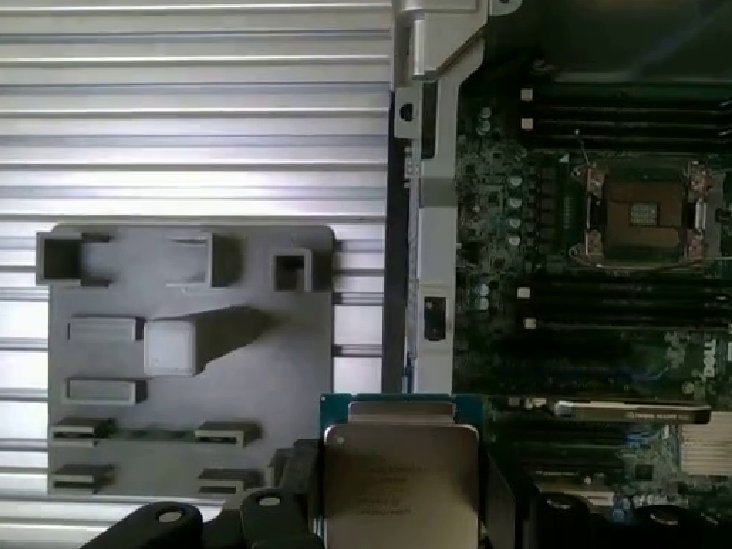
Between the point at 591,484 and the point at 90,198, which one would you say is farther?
the point at 90,198

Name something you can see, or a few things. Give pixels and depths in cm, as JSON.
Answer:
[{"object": "cpu", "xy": [400, 494], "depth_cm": 13.8}, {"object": "motherboard socket", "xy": [644, 208], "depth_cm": 39.4}]

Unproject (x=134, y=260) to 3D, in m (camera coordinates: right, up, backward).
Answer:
(-0.174, 0.010, -0.417)

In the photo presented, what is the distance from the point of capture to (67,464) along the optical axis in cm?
41.6

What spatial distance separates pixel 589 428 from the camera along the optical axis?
0.393m

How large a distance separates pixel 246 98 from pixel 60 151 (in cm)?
15.0

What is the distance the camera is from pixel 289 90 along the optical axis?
420mm

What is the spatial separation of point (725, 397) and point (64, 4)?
571mm

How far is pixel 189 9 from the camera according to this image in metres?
0.424

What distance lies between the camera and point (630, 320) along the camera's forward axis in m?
0.392

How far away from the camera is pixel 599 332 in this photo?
1.299 feet

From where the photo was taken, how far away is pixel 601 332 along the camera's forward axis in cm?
39.6

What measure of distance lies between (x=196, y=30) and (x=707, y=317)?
42.7 cm

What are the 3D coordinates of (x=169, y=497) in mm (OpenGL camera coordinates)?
(-147, -167, -413)

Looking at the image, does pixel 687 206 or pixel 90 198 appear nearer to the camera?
pixel 687 206

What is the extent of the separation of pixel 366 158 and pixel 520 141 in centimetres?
11.2

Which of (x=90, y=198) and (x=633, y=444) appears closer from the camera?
(x=633, y=444)

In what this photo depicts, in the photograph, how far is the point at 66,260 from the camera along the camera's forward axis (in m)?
0.407
